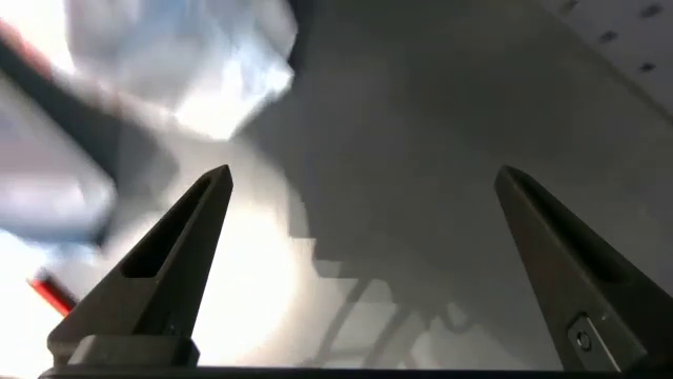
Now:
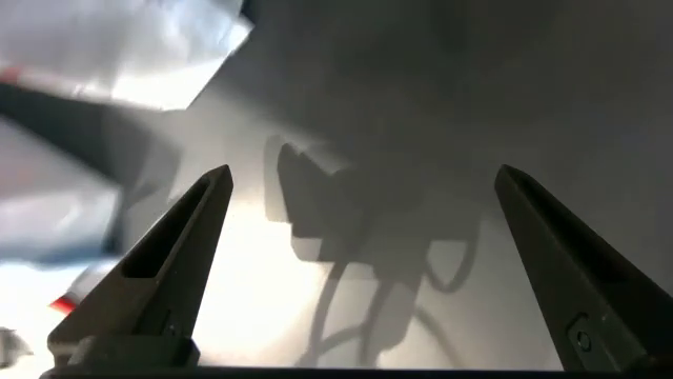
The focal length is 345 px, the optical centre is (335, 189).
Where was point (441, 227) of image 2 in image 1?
[387, 292]
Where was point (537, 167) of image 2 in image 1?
[481, 257]
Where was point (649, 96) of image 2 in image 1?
[584, 216]
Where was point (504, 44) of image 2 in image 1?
[471, 146]
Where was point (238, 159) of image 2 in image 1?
hidden
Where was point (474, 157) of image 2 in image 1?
[428, 236]
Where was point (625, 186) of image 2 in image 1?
hidden
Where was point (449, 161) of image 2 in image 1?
[406, 235]
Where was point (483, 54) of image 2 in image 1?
[452, 150]
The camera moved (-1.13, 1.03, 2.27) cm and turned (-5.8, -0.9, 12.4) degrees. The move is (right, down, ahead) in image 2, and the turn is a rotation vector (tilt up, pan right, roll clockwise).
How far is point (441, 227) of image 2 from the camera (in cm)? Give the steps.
Same point in image 1: (387, 292)
Lens distortion: small
Corrected for the turn = (387, 292) rotated by (5.8, 0.9, -12.4) degrees = (408, 242)
Disparity in x = 408 - 441 = -33 px
Pixels from centre = 408 - 335 = 73 px
Depth = (focal length * move right - pixels from centre * move ahead) / disparity = (345 * (-1.13) - 73 * 2.27) / (-33) = (-389.85 - 165.71) / (-33) = -555.56 / (-33) = 16.8 cm
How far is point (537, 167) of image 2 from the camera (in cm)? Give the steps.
Same point in image 1: (481, 257)
Lens distortion: small
Corrected for the turn = (481, 257) rotated by (5.8, 0.9, -12.4) degrees = (493, 189)
Disparity in x = 493 - 537 = -44 px
Pixels from centre = 493 - 335 = 158 px
Depth = (focal length * move right - pixels from centre * move ahead) / disparity = (345 * (-1.13) - 158 * 2.27) / (-44) = (-389.85 - 358.66) / (-44) = -748.51 / (-44) = 17.0 cm
